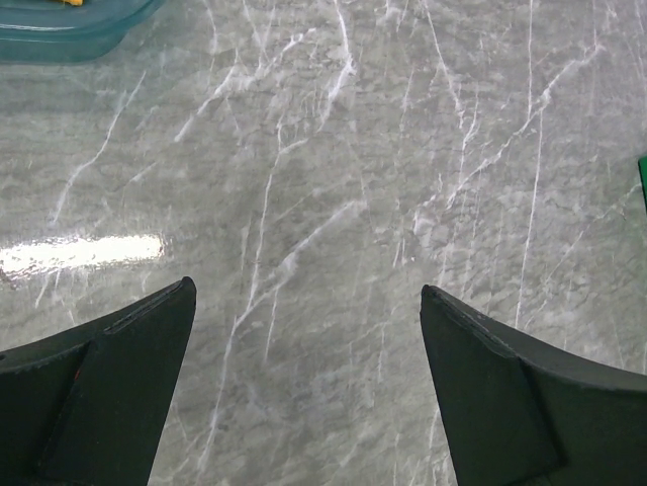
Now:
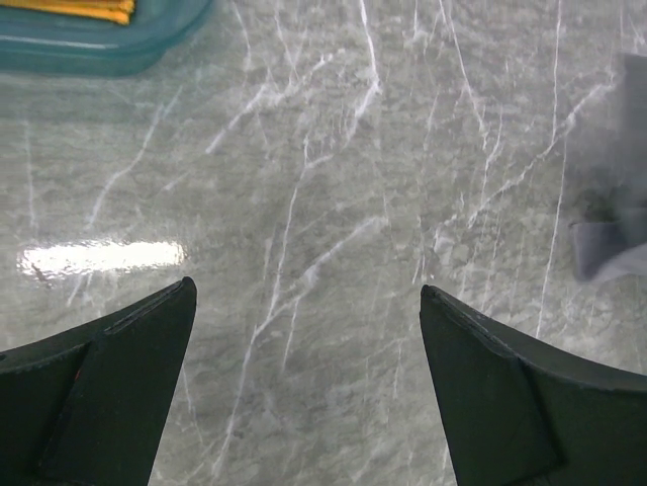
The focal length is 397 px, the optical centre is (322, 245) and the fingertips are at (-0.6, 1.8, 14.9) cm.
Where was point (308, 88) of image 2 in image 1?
[279, 70]
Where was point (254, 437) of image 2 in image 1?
[239, 429]
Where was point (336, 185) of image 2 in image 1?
[311, 170]
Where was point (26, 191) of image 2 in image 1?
out of view
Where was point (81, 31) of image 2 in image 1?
[30, 13]
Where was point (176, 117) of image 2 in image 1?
[141, 105]
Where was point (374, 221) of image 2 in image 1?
[352, 205]
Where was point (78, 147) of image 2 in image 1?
[36, 139]
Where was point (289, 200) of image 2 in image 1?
[264, 188]
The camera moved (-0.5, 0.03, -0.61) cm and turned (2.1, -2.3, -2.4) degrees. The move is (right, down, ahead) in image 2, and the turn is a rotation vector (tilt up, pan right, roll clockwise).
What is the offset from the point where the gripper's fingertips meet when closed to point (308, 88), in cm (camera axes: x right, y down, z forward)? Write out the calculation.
In image 1: (279, 70)
Lens distortion: small
Without the rotation = (279, 70) rotated by (-2.1, 2.3, 2.4) degrees = (303, 86)
Disparity in x = 303 − 308 = -5 px, too small to triangulate
Estimated depth ≈ 35.5 cm
Right of the camera = (x − centre x) × depth / focal length = (308 − 322) × 35.5 / 397 = -1.3 cm
Down from the camera = (y − centre y) × depth / focal length = (88 − 245) × 35.5 / 397 = -14.0 cm
Offset = (right, down, depth) − fingertips = (-1.3, -14.0, 35.5) − (-0.6, 1.8, 14.9) = (-0.7, -15.8, 20.6) cm
Is that point where the fingertips would close? no
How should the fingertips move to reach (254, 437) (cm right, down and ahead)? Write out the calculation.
In image 1: (239, 429)
Lens distortion: small
Without the rotation = (239, 429) rotated by (-2.1, 2.3, 2.4) degrees = (246, 442)
Disparity in x = 246 − 254 = -8 px, too small to triangulate
Estimated depth ≈ 30.1 cm
Right of the camera = (x − centre x) × depth / focal length = (254 − 322) × 30.1 / 397 = -5.2 cm
Down from the camera = (y − centre y) × depth / focal length = (437 − 245) × 30.1 / 397 = 14.6 cm
Offset = (right, down, depth) − fingertips = (-5.2, 14.6, 30.1) − (-0.6, 1.8, 14.9) = (-4.6, 12.8, 15.2) cm
Is that point where the fingertips would close? no
